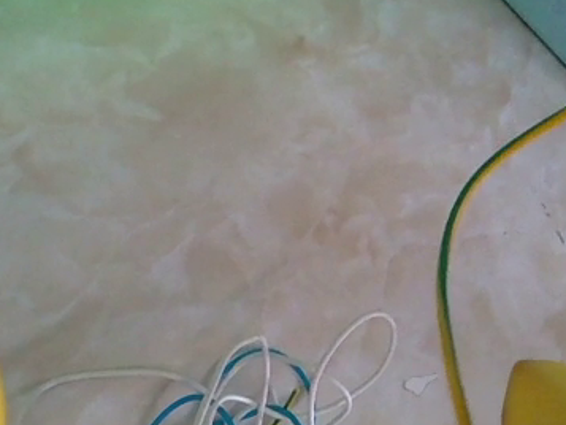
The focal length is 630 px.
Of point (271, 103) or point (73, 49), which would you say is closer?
point (73, 49)

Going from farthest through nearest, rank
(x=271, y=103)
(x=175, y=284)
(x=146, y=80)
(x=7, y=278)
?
1. (x=271, y=103)
2. (x=146, y=80)
3. (x=175, y=284)
4. (x=7, y=278)

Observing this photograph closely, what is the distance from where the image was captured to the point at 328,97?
28.0 centimetres

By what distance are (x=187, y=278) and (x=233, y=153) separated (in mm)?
56

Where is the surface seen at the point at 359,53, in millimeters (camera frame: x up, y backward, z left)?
(77, -298, -36)

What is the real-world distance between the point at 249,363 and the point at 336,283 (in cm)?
4.8

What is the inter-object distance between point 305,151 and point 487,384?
0.386ft

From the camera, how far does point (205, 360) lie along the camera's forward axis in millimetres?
214

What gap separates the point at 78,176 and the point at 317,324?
0.337ft

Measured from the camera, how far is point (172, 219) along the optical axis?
22.8 centimetres

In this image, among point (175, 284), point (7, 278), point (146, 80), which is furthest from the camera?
point (146, 80)

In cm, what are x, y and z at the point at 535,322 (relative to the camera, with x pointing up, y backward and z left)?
(-4.7, -27.7, -10.8)

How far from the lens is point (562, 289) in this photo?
0.29m

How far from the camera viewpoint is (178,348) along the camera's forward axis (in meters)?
0.21

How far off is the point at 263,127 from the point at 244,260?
2.34 inches

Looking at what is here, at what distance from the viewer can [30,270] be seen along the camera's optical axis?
202 millimetres

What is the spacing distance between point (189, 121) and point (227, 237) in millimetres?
50

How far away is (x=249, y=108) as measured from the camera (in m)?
0.26

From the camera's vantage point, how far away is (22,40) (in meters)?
0.23

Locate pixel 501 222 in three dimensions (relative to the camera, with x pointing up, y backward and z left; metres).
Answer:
(-0.004, -0.292, -0.100)

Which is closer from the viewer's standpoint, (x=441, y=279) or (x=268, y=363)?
(x=268, y=363)

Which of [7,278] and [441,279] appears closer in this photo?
[7,278]

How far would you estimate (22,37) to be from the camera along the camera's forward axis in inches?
9.07
